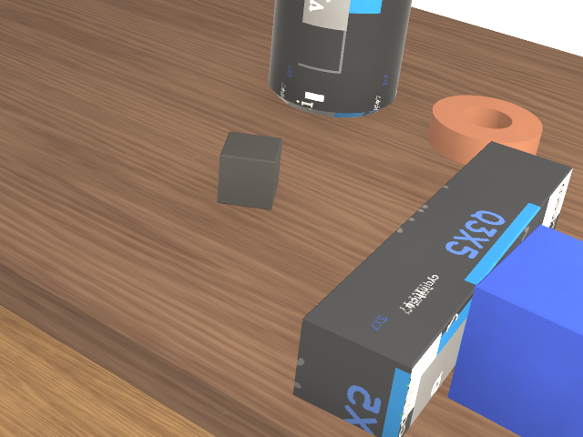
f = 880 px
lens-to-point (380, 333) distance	330 mm.
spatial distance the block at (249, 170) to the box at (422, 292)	144 mm.
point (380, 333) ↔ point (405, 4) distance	296 mm.
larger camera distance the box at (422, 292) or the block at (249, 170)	The block.
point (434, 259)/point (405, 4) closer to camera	Point (434, 259).
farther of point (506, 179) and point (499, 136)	Point (499, 136).
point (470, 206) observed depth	419 mm.
